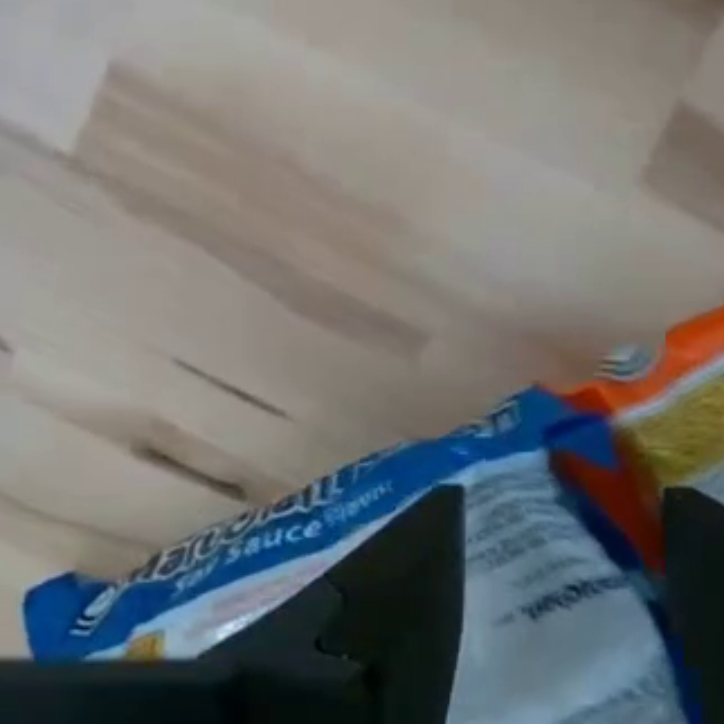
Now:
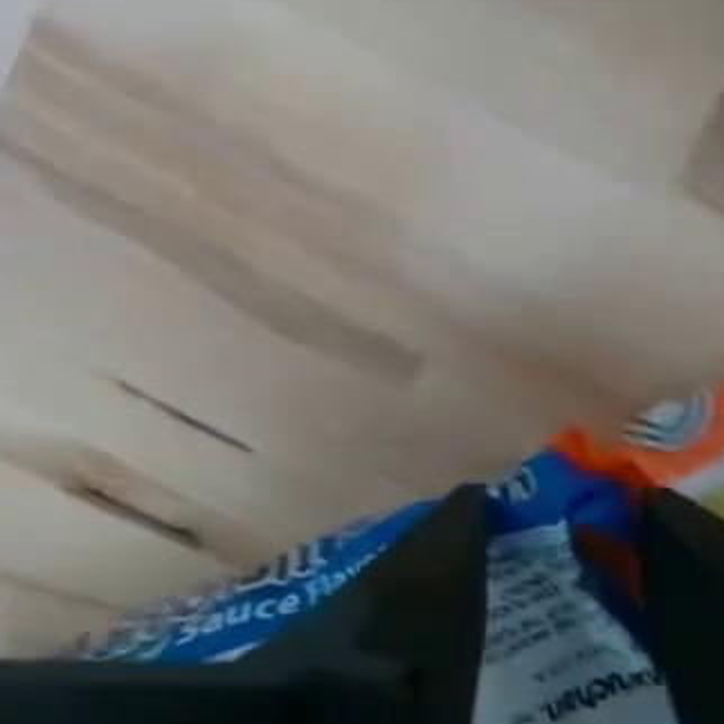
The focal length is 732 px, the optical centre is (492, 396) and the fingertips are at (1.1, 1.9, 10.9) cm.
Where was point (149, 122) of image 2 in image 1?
[201, 146]
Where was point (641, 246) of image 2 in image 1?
[607, 234]
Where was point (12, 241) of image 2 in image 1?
[90, 247]
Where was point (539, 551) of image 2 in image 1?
[520, 475]
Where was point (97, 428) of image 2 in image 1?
[161, 401]
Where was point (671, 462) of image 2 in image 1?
[628, 391]
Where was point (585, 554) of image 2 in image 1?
[563, 475]
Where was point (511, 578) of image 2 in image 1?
[492, 503]
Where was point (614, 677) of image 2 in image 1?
[587, 584]
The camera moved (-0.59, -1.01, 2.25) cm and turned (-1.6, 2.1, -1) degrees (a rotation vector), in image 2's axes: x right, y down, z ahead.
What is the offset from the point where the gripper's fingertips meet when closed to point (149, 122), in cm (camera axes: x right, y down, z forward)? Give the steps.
Same point in image 1: (201, 146)
Lens distortion: small
Without the rotation = (201, 146) rotated by (1.6, -2.1, 1) degrees = (171, 113)
Disparity in x = 171 - 149 = 22 px
Pixels from centre = 171 - 492 = -321 px
Depth = (focal length × move right - pixels from centre × move ahead) / disparity = (732 × (-0.59) - (-321) × 2.25) / 22 = (-431.88 - (-722.25)) / 22 = 290.37 / 22 = 13.2 cm
Right of the camera = (x - centre x) × depth / focal length = (149 - 492) × 13.2 / 732 = -6.2 cm
Down from the camera = (y - centre y) × depth / focal length = (122 - 396) × 13.2 / 732 = -4.9 cm
From the fingertips = (right, down, depth) - fingertips = (-6.2, -4.9, 13.2) - (1.1, 1.9, 10.9) = (-7.3, -6.8, 2.3) cm
Is that point where the fingertips would close? no
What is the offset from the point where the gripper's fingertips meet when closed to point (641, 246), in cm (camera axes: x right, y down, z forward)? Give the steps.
Same point in image 1: (607, 234)
Lens distortion: small
Without the rotation = (607, 234) rotated by (1.6, -2.1, 1) degrees = (583, 215)
Disparity in x = 583 - 641 = -58 px
Pixels from centre = 583 - 492 = 91 px
Depth = (focal length × move right - pixels from centre × move ahead) / disparity = (732 × (-0.59) - 91 × 2.25) / (-58) = (-431.88 - 204.75) / (-58) = -636.63 / (-58) = 11.0 cm
Right of the camera = (x - centre x) × depth / focal length = (641 - 492) × 11.0 / 732 = 2.2 cm
Down from the camera = (y - centre y) × depth / focal length = (246 - 396) × 11.0 / 732 = -2.3 cm
From the fingertips = (right, down, depth) - fingertips = (2.2, -2.3, 11.0) - (1.1, 1.9, 10.9) = (1.1, -4.2, 0.1) cm
Is that point where the fingertips would close? no
